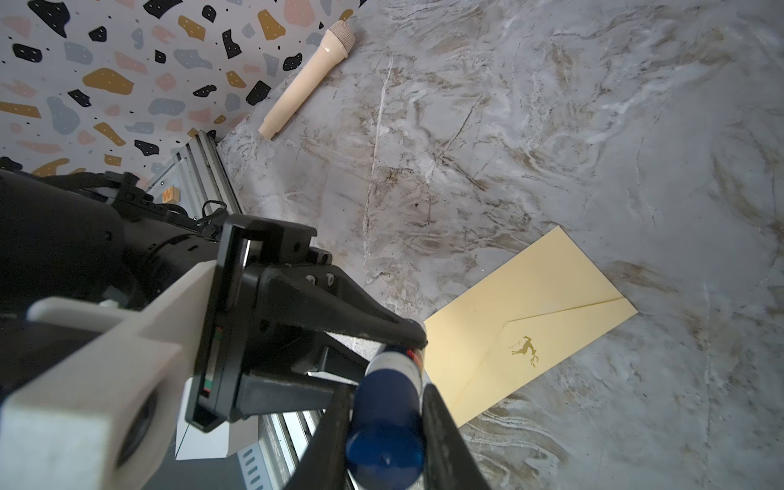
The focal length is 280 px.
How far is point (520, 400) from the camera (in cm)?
29.4
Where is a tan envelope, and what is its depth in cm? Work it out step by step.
Pixel: (530, 323)
Endpoints: (429, 377), (598, 268)
Apparent size = √((598 − 429)² + (377 − 268)²) = 201 px
Actual size ≈ 22.0 cm
Distance from the camera = focal length × actual size / apparent size = 280 × 22.0 / 201 = 30.6 cm
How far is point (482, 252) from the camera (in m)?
0.345
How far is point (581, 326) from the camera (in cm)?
29.1
